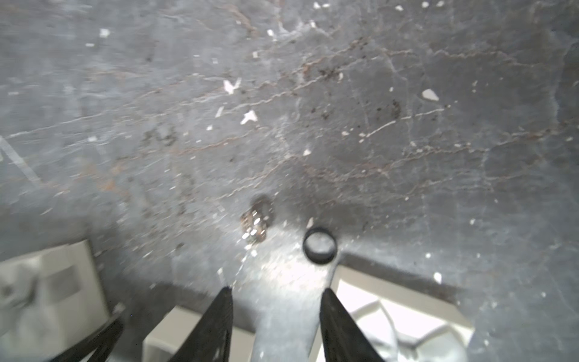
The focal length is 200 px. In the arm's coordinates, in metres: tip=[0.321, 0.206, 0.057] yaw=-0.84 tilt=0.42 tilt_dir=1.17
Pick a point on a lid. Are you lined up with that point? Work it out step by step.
Lid: pixel (391, 313)
Going straight down, the gripper lands at: (293, 251)
Offset right in the picture ≈ 0.059 m
Offset up in the picture ≈ -0.022 m
Picture right, in the arm's axes = (cos(yaw), sin(yaw)) = (cos(-0.84), sin(-0.84)) = (0.667, -0.745)
Picture up, in the arm's axes = (-sin(yaw), cos(yaw)) = (0.745, 0.667)
Move = offset right · picture right + offset up · picture up = 0.059 · (0.667, -0.745) + (-0.022) · (0.745, 0.667) = (0.023, -0.059) m
Target = tip + move = (0.321, 0.206) + (0.023, -0.059) = (0.344, 0.147) m
Length of the move = √(0.023² + (-0.059)²) = 0.063 m
Lined up (within 0.02 m)? 0.063 ≥ 0.02, so no
